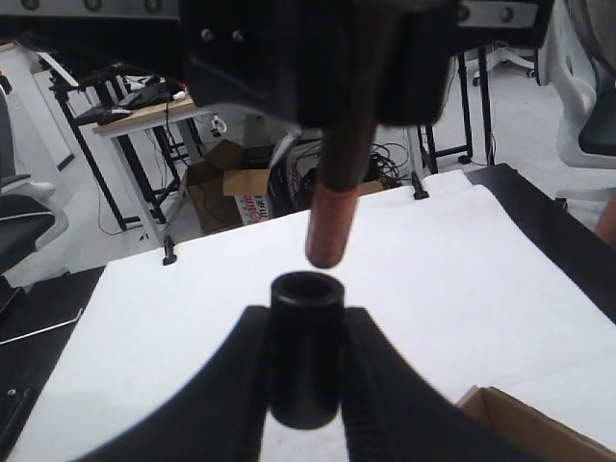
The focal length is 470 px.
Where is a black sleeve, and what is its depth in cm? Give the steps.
Location: (305, 352)
Edges: (303, 429), (308, 272)
Span in the image = √((308 - 303)² + (429 - 272)²) = 157 px
Real span ≈ 3.6 cm
Depth = focal length × real span / span in the image = 470 × 3.6 / 157 = 10.8 cm
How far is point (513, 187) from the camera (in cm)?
69.0
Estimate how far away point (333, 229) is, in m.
0.100
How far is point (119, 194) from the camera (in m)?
2.920
